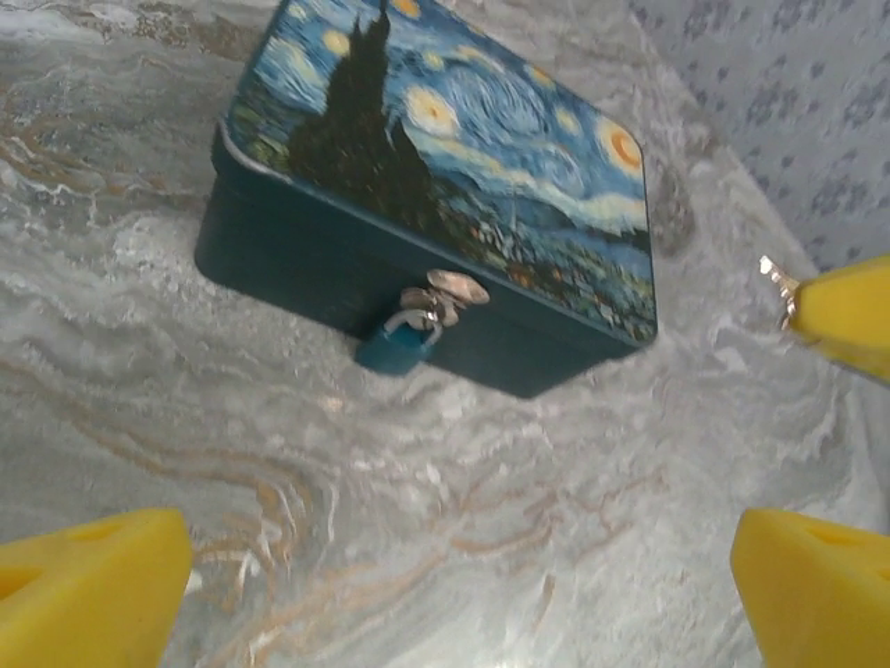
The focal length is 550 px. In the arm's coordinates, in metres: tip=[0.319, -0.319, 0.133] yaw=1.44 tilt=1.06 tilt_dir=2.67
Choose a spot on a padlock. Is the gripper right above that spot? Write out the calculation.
Padlock: pixel (395, 344)
Where the gripper would land: (282, 591)
Offset right in the picture ≈ 0.024 m
Offset up in the picture ≈ 0.088 m
Picture right, in the arm's axes = (cos(yaw), sin(yaw)) = (cos(1.44), sin(1.44)) = (0.130, 0.991)
Picture up, in the arm's axes = (-sin(yaw), cos(yaw)) = (-0.991, 0.130)
Move = offset right · picture right + offset up · picture up = 0.024 · (0.130, 0.991) + 0.088 · (-0.991, 0.130) = (-0.084, 0.035) m
Target = tip + move = (0.319, -0.319) + (-0.084, 0.035) = (0.235, -0.284) m
Distance to move = √((-0.084)² + 0.035²) = 0.091 m
Lined up (within 0.02 m)? 0.091 ≥ 0.02, so no
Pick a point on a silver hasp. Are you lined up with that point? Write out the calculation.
Silver hasp: pixel (452, 292)
Where the gripper would land: (282, 591)
Offset right in the picture ≈ 0.028 m
Offset up in the picture ≈ 0.091 m
Picture right, in the arm's axes = (cos(yaw), sin(yaw)) = (cos(1.44), sin(1.44)) = (0.130, 0.991)
Picture up, in the arm's axes = (-sin(yaw), cos(yaw)) = (-0.991, 0.130)
Move = offset right · picture right + offset up · picture up = 0.028 · (0.130, 0.991) + 0.091 · (-0.991, 0.130) = (-0.087, 0.040) m
Target = tip + move = (0.319, -0.319) + (-0.087, 0.040) = (0.232, -0.279) m
Distance to move = √((-0.087)² + 0.040²) = 0.096 m
Lined up (within 0.02 m)? 0.096 ≥ 0.02, so no
